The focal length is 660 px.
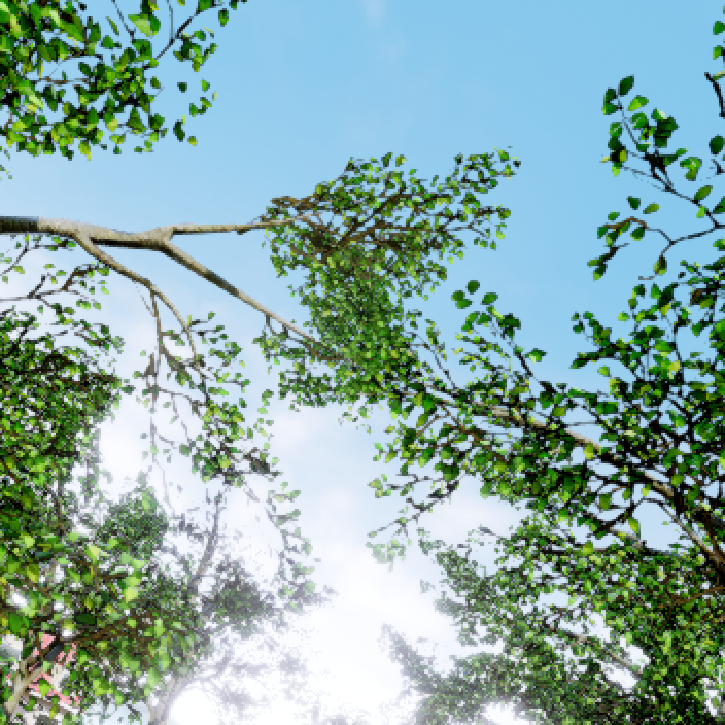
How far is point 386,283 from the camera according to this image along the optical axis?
9.11 m

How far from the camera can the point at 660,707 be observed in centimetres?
1199

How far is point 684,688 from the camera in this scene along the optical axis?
1102 cm

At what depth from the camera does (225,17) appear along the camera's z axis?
5666 mm

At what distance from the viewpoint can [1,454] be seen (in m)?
4.90

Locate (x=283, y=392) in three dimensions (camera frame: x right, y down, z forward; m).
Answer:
(-2.81, 1.18, 22.33)

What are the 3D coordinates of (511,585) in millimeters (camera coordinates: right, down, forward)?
(4612, 7179, 20460)

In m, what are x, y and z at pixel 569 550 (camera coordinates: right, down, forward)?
(6.71, 6.37, 21.70)

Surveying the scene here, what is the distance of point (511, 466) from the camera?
350 inches

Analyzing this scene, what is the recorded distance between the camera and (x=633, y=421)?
30.4ft

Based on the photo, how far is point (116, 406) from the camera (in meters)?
7.93

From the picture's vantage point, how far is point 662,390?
290 inches

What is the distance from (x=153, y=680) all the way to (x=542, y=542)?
14015 millimetres
